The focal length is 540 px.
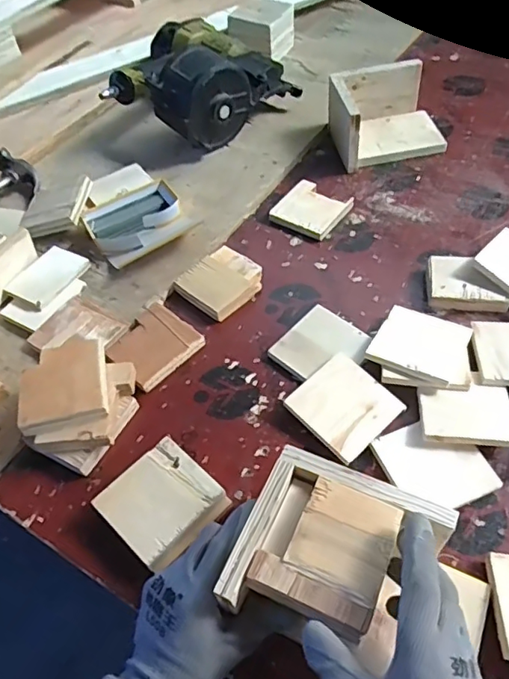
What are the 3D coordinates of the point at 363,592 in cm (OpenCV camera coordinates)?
(7.6, 17.6, 36.8)

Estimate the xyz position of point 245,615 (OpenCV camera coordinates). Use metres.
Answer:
(-0.007, 0.209, 0.403)

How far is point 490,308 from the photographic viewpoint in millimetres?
614

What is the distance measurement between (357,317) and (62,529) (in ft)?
1.270

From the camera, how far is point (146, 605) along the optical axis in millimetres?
424

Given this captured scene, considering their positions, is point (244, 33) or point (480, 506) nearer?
point (480, 506)

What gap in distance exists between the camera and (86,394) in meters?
0.519

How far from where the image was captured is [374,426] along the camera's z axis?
534 millimetres

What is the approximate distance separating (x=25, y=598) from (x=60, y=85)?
40.47 inches

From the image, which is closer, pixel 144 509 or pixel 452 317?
pixel 144 509

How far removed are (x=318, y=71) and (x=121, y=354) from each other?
2.164 ft

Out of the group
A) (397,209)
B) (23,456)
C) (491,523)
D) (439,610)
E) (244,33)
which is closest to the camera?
(439,610)

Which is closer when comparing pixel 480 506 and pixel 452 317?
pixel 480 506

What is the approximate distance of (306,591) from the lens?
14.61 inches

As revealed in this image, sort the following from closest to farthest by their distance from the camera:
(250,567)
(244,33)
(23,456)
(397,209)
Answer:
(250,567) < (23,456) < (397,209) < (244,33)

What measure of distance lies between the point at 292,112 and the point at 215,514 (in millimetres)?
673

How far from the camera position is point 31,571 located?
1.163m

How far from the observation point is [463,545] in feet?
1.543

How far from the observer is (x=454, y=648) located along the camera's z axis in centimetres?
32.1

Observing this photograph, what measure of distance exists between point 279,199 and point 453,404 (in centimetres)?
38.3

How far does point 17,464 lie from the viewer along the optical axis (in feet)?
1.823

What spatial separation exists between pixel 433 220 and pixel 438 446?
34.0cm

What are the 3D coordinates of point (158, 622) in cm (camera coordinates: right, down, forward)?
(-7.2, 21.2, 40.1)
